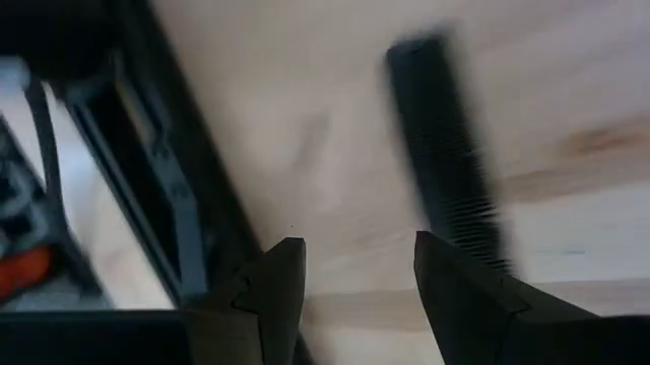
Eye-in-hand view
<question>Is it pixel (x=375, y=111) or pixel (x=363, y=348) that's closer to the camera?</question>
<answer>Pixel (x=375, y=111).</answer>
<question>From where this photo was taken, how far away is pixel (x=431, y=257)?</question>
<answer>9 cm.</answer>
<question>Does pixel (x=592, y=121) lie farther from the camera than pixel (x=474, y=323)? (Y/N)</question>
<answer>Y.</answer>
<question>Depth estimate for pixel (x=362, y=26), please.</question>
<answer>13 cm.</answer>
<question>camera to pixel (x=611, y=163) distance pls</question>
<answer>12 cm.</answer>
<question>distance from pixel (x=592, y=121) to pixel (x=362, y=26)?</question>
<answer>9 cm.</answer>
